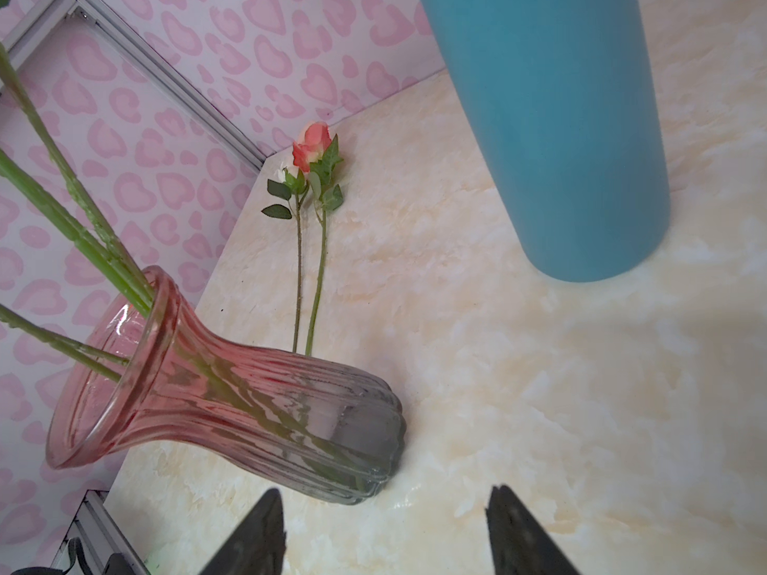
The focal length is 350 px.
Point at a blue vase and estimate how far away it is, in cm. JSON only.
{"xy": [545, 55], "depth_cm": 14.2}
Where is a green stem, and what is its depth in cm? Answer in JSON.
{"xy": [322, 217], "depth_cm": 54.7}
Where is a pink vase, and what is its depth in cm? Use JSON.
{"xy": [298, 417], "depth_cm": 23.5}
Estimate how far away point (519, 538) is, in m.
0.073
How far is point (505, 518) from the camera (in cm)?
8.0
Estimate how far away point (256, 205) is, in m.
0.731
